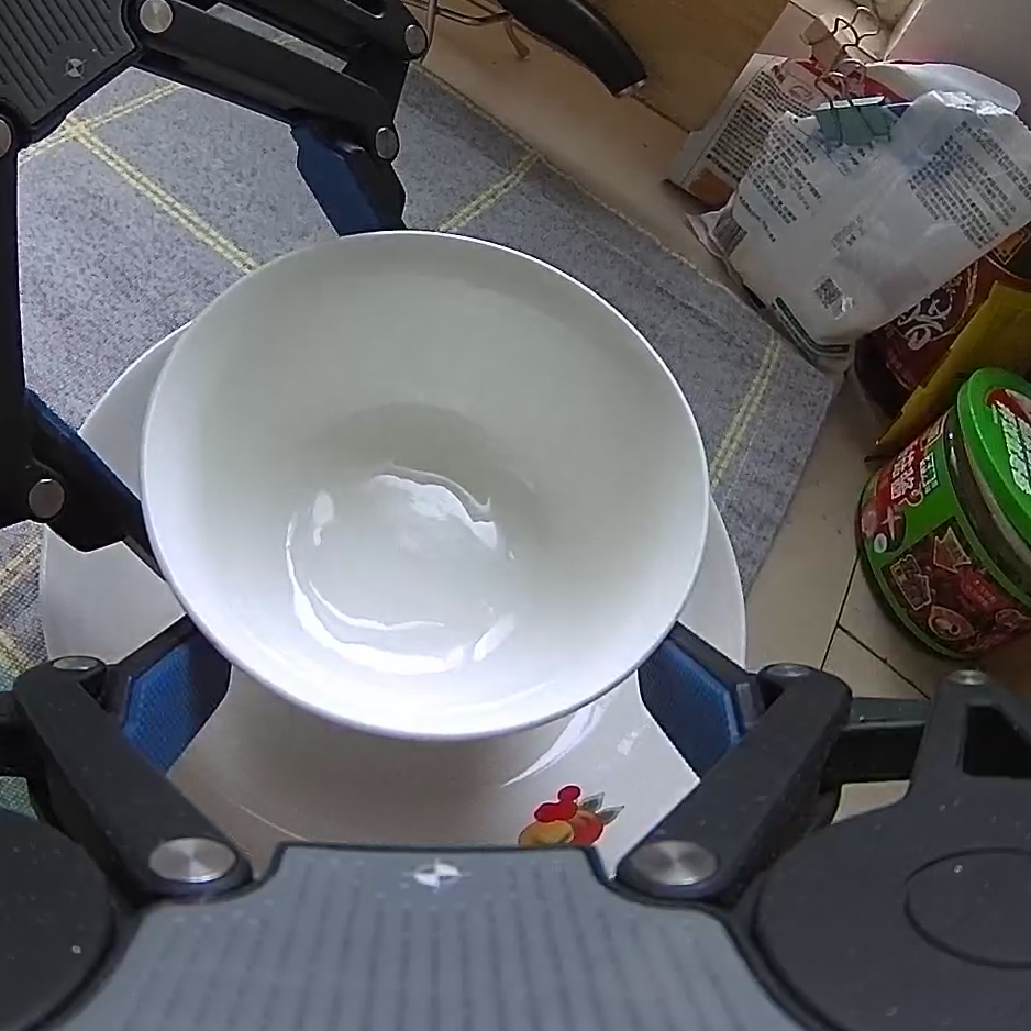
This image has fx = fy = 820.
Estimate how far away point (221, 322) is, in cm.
14.9
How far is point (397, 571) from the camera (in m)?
0.166
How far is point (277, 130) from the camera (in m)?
0.342
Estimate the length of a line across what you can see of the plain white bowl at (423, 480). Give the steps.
Physical size ≈ 9.9 cm
Edges: (151, 405), (697, 566)
Size in the image = √((697 - 151)² + (566 - 405)²) = 569 px
